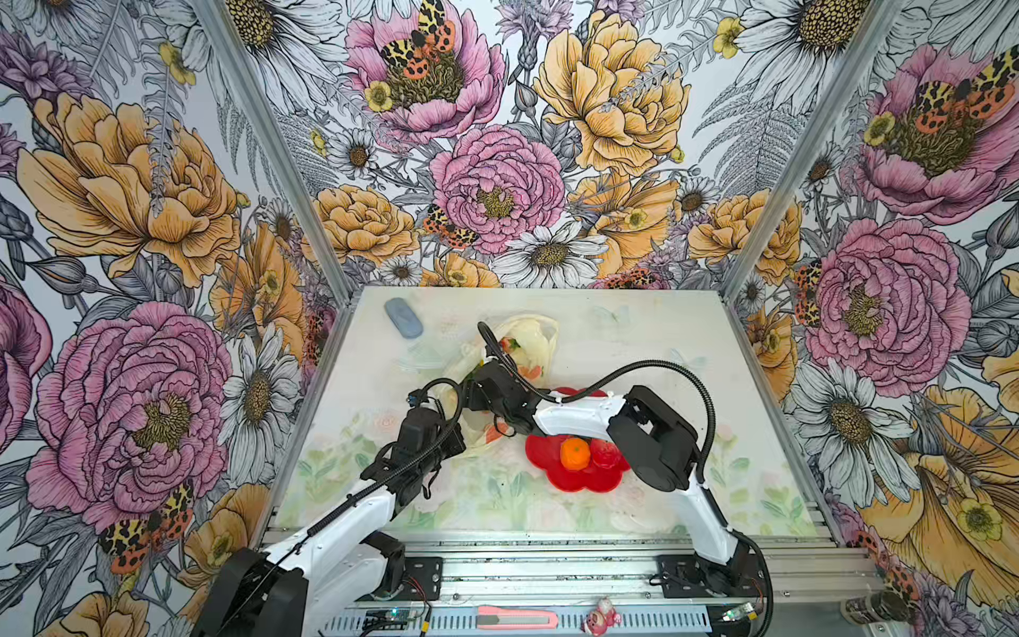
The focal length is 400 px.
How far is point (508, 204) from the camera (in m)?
1.047
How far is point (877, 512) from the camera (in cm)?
76.4
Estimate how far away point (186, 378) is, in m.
0.684
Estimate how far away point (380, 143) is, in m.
0.925
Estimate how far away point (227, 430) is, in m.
0.782
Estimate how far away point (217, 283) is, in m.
0.751
